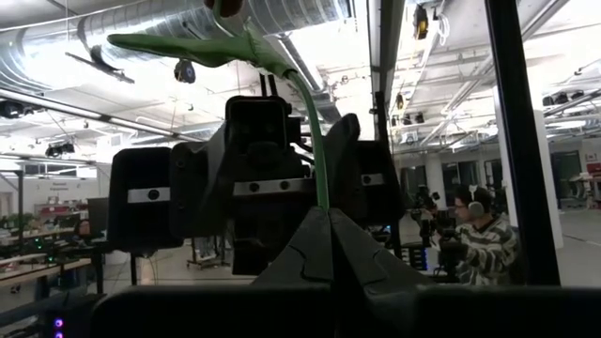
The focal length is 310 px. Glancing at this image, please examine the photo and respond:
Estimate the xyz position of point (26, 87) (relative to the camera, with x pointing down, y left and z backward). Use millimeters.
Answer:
(-762, 2509, -2743)

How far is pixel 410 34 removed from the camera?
116.10 inches

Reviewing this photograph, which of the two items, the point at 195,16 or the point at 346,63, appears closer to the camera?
the point at 195,16

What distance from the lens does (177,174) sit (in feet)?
0.603

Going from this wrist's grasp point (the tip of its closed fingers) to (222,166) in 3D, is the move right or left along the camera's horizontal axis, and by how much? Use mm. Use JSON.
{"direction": "left", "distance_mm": 52}

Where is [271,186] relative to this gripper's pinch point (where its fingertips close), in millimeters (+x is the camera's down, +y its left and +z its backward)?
(-9, 31, -95)

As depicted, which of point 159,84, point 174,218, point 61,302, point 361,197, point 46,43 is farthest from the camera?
point 159,84

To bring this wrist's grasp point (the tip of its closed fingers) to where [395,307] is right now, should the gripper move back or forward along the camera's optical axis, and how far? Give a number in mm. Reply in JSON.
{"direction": "back", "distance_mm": 60}

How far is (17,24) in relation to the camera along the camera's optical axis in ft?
8.306

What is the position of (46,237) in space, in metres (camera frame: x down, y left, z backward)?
(0.685, 2.669, -3.141)

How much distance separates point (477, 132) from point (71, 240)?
18.203ft

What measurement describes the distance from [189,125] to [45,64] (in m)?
2.442

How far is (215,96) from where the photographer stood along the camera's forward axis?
4230mm

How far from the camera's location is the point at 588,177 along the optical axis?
459.2 cm

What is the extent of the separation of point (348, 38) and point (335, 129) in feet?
10.336

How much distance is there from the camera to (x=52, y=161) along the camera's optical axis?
4.386 meters

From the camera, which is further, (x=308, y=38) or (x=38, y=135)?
(x=38, y=135)

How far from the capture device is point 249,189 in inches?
7.87

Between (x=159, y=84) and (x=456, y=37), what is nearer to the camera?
(x=456, y=37)

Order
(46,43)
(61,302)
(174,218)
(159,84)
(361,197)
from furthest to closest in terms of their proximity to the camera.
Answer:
1. (159,84)
2. (61,302)
3. (46,43)
4. (361,197)
5. (174,218)

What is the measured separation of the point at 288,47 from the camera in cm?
293.6

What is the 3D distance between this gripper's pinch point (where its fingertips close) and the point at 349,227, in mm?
22

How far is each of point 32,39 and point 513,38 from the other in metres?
3.289

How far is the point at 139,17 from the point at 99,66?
0.660m

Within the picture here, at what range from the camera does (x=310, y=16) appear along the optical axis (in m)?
2.101

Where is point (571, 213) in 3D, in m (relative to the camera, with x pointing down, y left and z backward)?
(0.645, -4.117, -4.608)

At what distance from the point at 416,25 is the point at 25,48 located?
328.1cm
